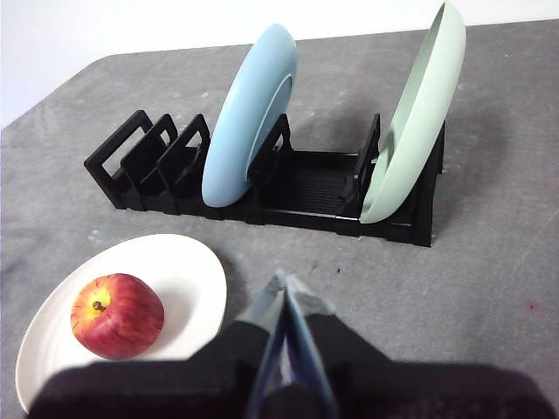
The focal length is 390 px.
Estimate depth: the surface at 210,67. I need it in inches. 31 inches.
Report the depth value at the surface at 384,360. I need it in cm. 8 centimeters.
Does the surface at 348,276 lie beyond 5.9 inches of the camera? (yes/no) Yes.
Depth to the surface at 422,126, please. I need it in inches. 11 inches.
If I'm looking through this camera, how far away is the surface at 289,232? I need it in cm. 43 centimeters.
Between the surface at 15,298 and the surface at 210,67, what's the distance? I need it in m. 0.54 meters.
